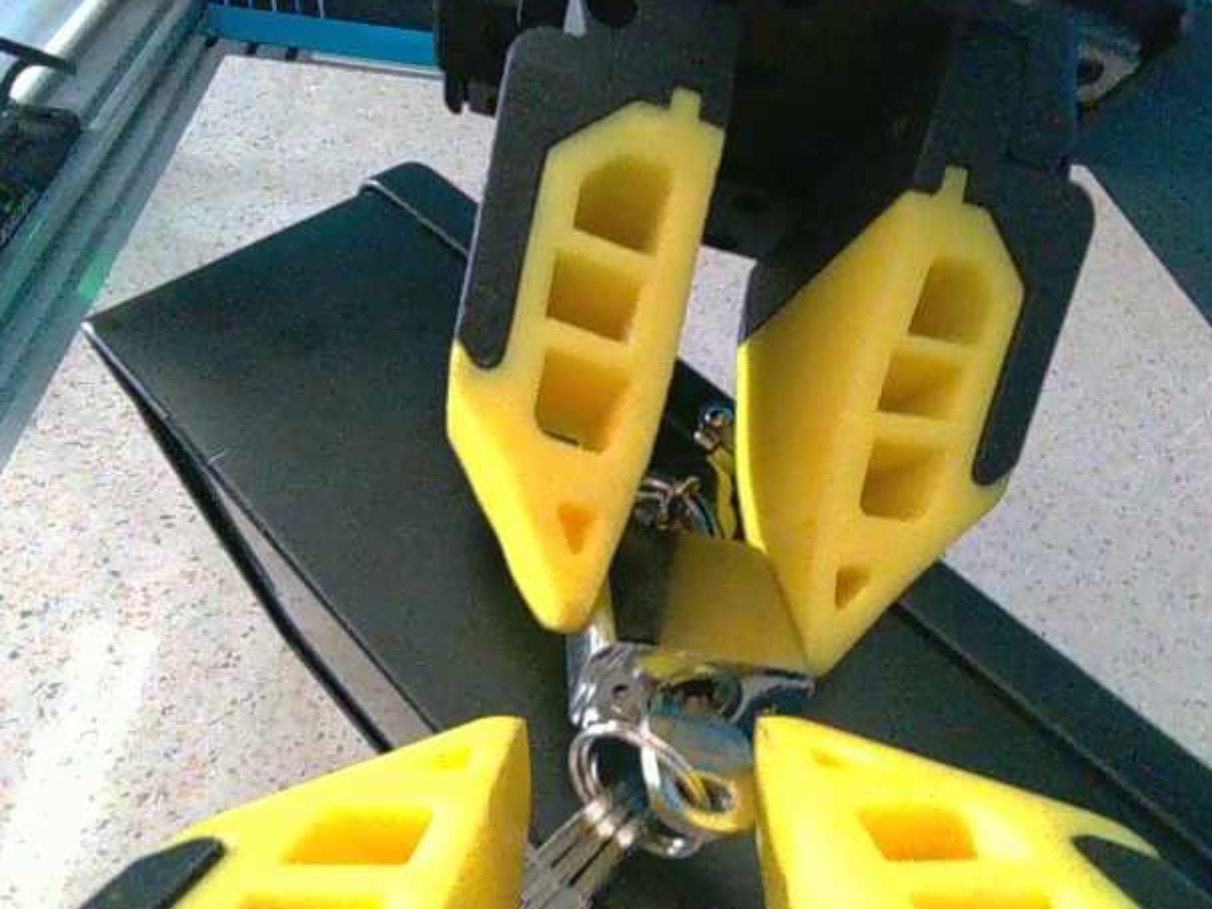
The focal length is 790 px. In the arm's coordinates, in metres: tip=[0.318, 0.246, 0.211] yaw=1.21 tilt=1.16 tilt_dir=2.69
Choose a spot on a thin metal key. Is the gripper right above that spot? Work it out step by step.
Thin metal key: at (581, 853)
Spot straight below the gripper: (639, 757)
Offset right in the image ~ -0.005 m
Offset up in the image ~ -0.008 m
Image right, in the arm's axes = (cos(yaw), sin(yaw)) = (cos(1.21), sin(1.21)) = (0.353, 0.936)
Image up, in the arm's axes = (-sin(yaw), cos(yaw)) = (-0.936, 0.353)
Move = offset right * image right + offset up * image up = -0.005 * (0.353, 0.936) + (-0.008) * (-0.936, 0.353) = (0.006, -0.008) m
New position = tip + move = (0.318, 0.246) + (0.006, -0.008) = (0.324, 0.238) m
Length of the move = sqrt(0.006**2 + (-0.008)**2) = 0.010 m
Lined up (within 0.02 m)? 0.010 < 0.02, so yes
